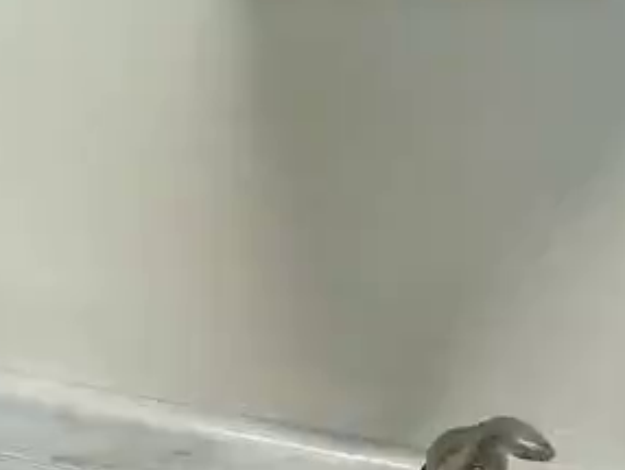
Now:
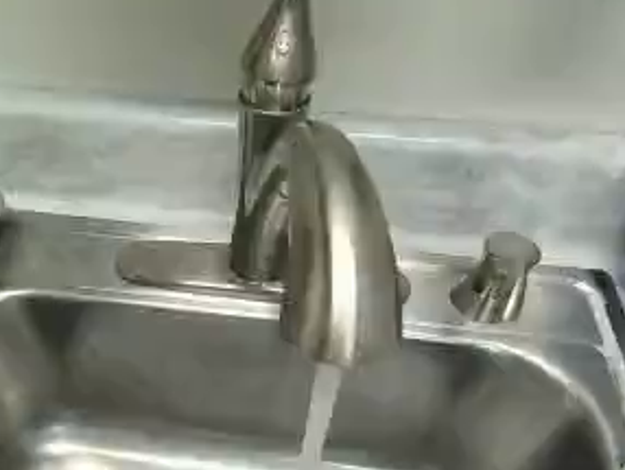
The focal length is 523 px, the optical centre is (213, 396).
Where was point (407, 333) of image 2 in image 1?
out of view
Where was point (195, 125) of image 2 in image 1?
[353, 460]
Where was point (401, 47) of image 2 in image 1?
[564, 421]
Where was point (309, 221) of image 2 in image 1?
out of view
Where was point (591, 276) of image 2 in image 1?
out of view
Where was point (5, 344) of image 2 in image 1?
out of view
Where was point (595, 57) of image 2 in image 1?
out of view
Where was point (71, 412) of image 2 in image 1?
out of view
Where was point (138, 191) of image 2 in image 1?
out of view
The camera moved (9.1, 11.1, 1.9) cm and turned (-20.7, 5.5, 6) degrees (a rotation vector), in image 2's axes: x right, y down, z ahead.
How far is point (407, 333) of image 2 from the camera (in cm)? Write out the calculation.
In image 1: out of view, so can't triangulate
Estimated depth ~ 44.2 cm
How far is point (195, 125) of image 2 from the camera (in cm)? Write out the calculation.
In image 1: (353, 460)
Lens distortion: small
Corrected for the turn = (353, 460) rotated by (20.7, -5.5, -6) degrees = (299, 256)
Shift in y = 256 - 125 = 131 px
Pixels from centre = 256 - 396 = -140 px
Depth = (focal length * move down - pixels from centre * move ahead) / shift = (523 * 11.1 - (-140) * 1.9) / 131 = (5805.3 - (-266)) / 131 = 6071.3 / 131 = 46.3 cm
